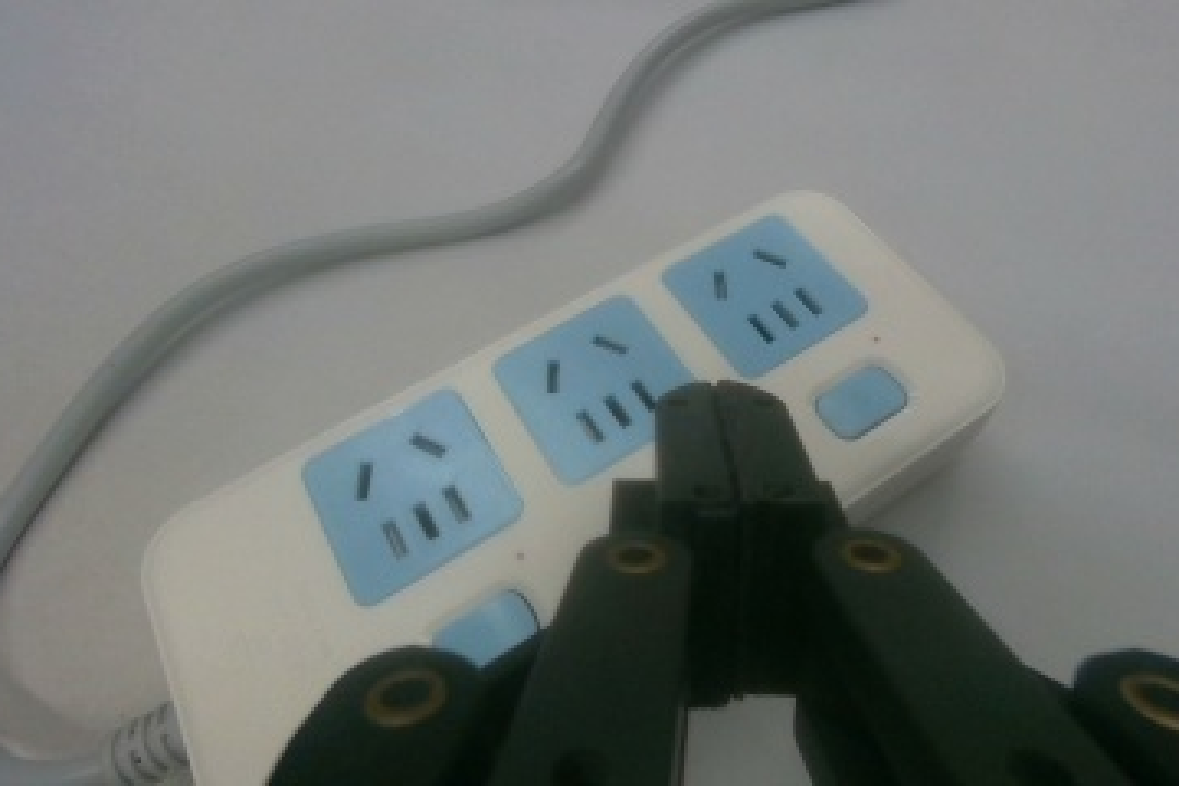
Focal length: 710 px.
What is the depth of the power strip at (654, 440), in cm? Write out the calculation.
Physical size ≈ 16.5 cm
Endpoints: (171, 683), (938, 299)
Size in pixels = √((938 − 171)² + (683 − 299)²) = 858 px
Depth = focal length × physical size / size in pixels = 710 × 16.5 / 858 = 13.7 cm
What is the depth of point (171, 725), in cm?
12.6
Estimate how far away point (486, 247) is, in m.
0.21
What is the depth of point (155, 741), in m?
0.13
